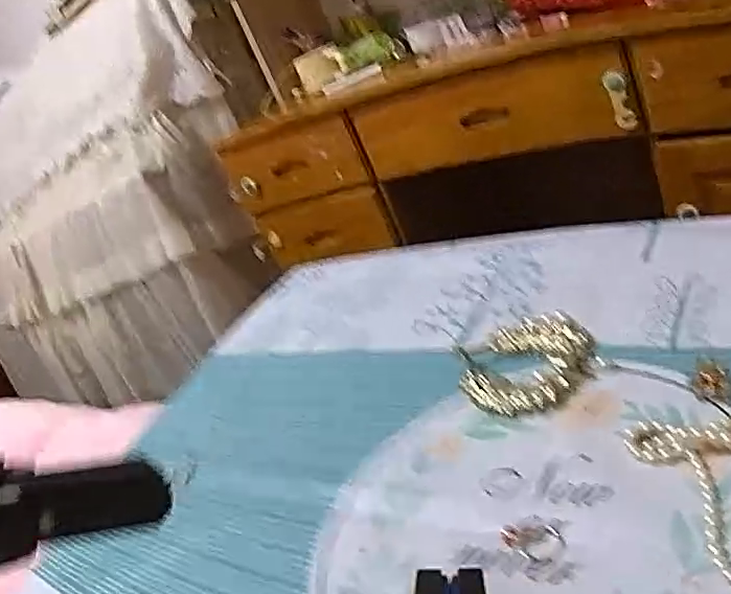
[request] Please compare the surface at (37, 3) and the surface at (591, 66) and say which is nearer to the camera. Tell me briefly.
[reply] The surface at (591, 66), I think.
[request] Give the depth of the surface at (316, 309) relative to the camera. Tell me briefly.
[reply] It's roughly 51.7 centimeters from the lens.
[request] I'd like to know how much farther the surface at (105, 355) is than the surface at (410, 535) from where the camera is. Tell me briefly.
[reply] 148.3 centimeters, approximately.
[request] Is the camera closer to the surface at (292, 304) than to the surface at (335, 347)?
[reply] no
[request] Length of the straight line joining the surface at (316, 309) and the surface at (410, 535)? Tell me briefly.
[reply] Close to 27.7 centimeters.
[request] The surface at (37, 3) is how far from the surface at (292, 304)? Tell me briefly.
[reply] Around 199.4 centimeters.
